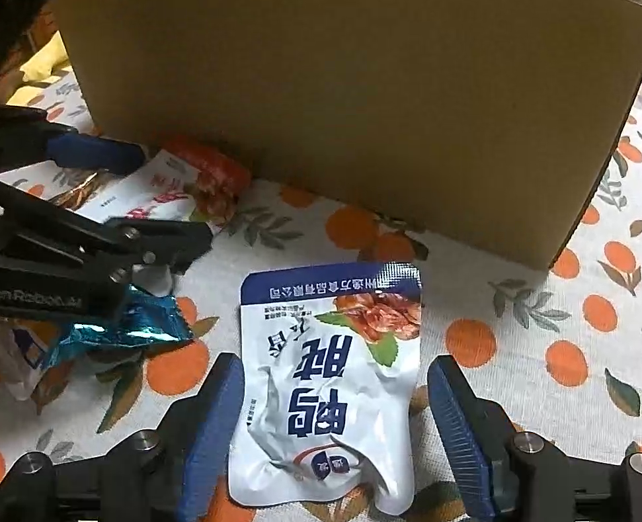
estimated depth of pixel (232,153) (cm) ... 20.8
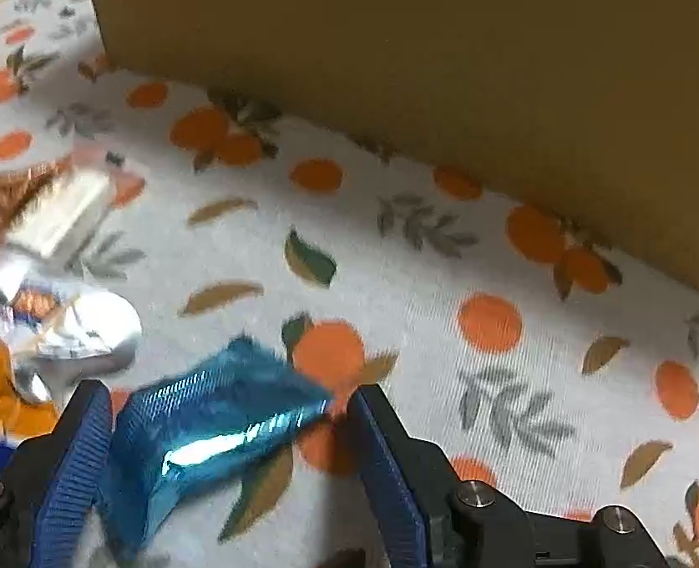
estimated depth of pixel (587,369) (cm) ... 14.8
